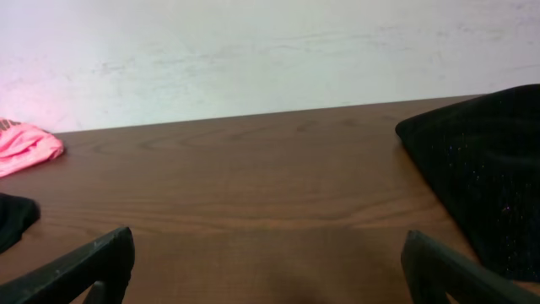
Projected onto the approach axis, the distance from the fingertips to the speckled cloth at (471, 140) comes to 23.2 cm.
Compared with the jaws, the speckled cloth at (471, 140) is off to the right.
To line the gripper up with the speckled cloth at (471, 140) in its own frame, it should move 24.4 cm to the right and 5.3 cm down.
